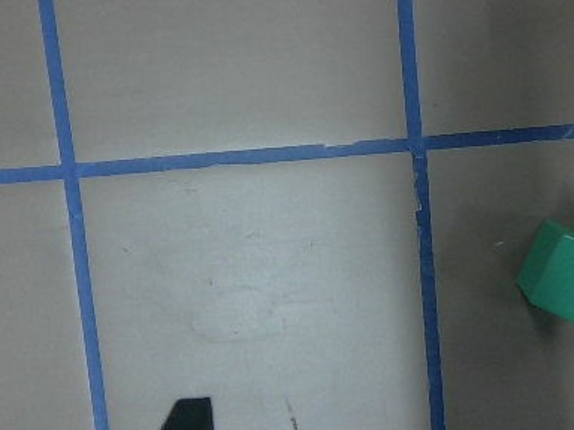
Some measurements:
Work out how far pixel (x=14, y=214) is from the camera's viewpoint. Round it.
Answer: ~51 centimetres.
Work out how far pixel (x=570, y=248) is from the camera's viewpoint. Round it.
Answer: ~42 centimetres.
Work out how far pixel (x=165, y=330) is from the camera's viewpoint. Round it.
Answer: ~51 centimetres.
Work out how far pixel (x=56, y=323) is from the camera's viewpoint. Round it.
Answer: ~52 centimetres.
